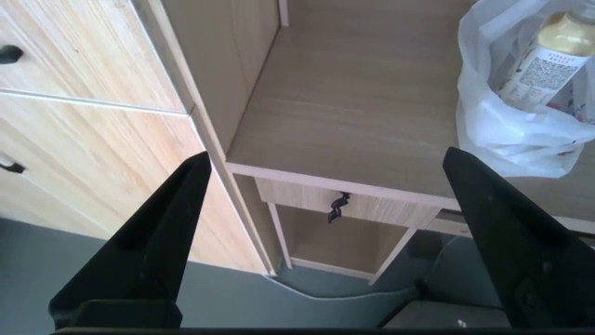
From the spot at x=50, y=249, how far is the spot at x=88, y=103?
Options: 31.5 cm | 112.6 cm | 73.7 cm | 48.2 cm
112.6 cm

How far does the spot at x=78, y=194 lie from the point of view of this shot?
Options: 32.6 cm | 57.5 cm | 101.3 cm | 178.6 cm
57.5 cm

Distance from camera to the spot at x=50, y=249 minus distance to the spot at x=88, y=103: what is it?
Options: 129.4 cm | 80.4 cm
80.4 cm

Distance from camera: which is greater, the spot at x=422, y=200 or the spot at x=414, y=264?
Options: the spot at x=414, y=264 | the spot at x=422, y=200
the spot at x=414, y=264

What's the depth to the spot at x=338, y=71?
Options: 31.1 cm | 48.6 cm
48.6 cm

